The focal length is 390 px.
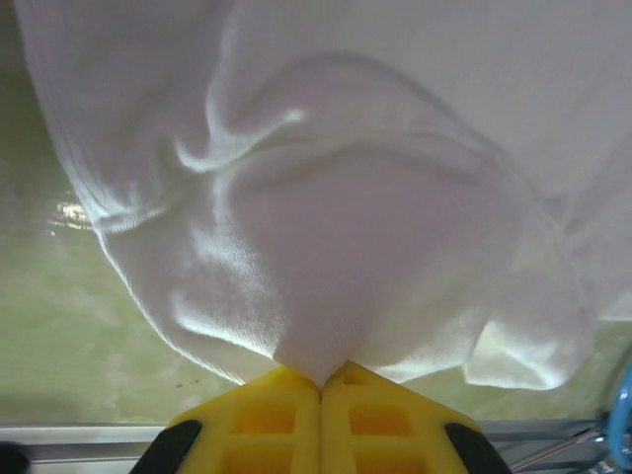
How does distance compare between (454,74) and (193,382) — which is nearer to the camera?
(454,74)

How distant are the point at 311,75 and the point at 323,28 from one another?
1.3cm

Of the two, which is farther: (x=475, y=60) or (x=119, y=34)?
(x=475, y=60)

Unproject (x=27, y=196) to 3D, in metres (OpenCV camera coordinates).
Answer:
(-0.078, -0.011, 0.103)

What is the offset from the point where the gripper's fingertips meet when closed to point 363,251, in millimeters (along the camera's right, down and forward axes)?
(13, -26, 17)

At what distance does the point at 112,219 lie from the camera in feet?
0.35

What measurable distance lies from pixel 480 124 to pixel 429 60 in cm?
2.9

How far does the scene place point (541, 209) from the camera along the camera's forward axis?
0.490 ft

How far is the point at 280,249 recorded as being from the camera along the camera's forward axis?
0.10 meters

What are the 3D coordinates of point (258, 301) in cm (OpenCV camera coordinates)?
(-1.5, 1.6, 9.8)

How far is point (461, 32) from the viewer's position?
118 mm

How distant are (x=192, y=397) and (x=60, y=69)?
4.59 inches

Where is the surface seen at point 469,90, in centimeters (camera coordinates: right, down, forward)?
(5.0, -4.8, 12.5)

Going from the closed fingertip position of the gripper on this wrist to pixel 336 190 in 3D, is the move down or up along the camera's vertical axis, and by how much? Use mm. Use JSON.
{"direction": "up", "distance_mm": 43}

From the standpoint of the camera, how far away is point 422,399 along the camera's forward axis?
72 millimetres

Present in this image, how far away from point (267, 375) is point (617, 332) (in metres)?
0.23

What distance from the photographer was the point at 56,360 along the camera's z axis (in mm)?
125

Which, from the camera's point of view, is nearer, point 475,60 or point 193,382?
point 475,60

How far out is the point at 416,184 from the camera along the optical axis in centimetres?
12.3

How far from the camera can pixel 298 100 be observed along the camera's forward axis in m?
0.11

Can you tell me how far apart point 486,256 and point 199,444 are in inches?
4.27

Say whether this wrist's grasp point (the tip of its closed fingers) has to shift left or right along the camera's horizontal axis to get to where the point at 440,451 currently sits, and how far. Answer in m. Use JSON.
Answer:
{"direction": "right", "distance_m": 0.017}

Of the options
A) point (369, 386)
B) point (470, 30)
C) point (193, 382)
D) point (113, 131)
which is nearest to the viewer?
point (369, 386)

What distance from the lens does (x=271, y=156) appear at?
0.11 meters

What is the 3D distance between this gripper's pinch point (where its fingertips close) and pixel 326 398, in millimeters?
23

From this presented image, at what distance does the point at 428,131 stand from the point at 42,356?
0.469ft

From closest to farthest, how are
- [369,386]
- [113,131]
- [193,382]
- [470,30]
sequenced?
[369,386] < [113,131] < [470,30] < [193,382]
